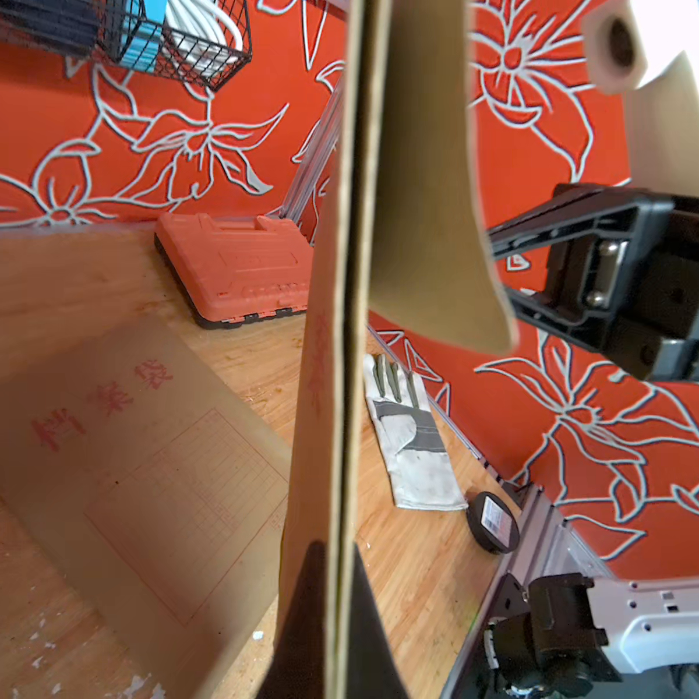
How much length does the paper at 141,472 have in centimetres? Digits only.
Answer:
33.3
